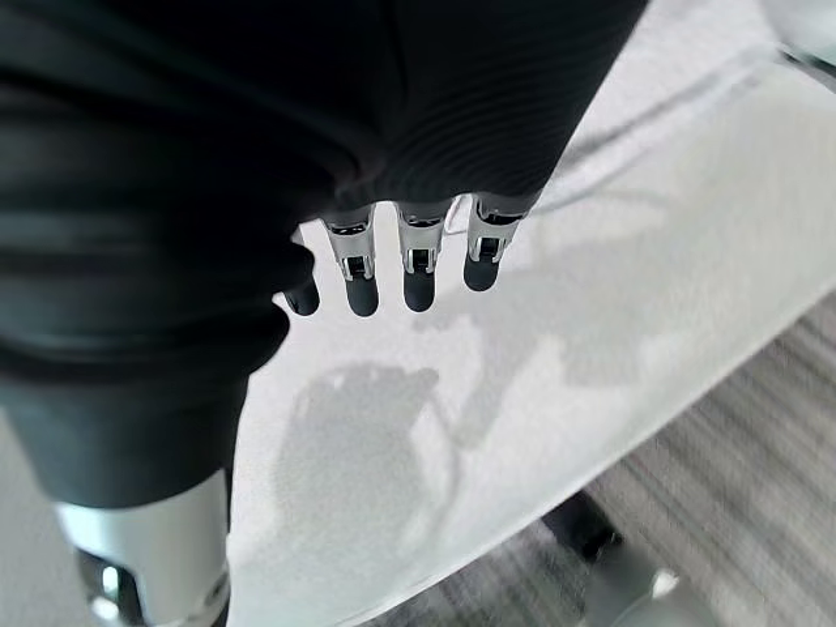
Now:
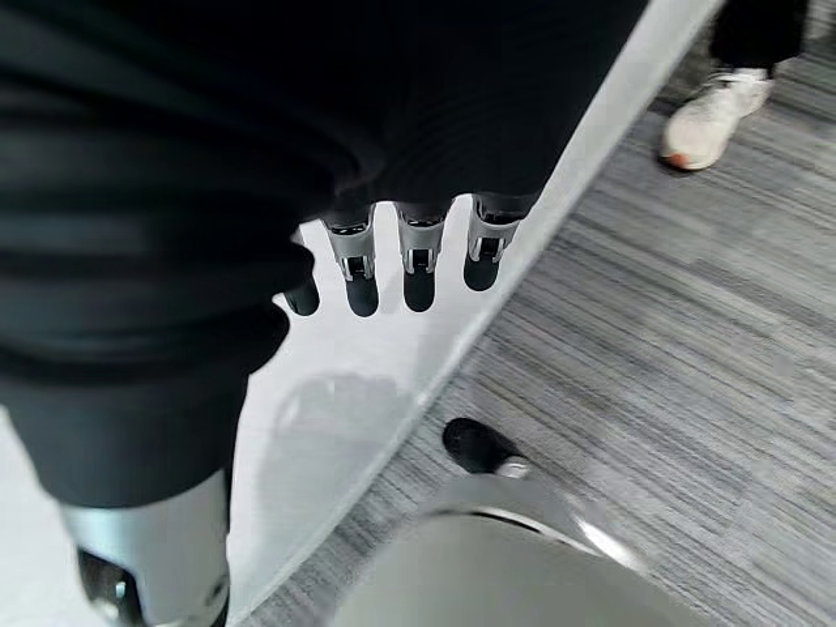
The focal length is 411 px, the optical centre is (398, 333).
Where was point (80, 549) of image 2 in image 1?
on the gripper
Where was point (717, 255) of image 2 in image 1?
out of view
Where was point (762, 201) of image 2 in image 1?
out of view
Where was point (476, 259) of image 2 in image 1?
on the gripper
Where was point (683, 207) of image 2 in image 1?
out of view
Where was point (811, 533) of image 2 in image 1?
out of view
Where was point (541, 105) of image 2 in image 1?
on the gripper
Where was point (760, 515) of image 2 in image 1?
out of view
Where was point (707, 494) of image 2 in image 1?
out of view
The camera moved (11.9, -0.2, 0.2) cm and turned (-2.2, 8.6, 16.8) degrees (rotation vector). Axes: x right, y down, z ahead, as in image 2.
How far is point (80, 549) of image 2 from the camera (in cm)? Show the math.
In image 1: it moves with the camera, so can't triangulate
Depth ≈ 6.2 cm
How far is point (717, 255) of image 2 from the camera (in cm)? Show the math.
In image 1: out of view, so can't triangulate
Depth ≈ 58.4 cm
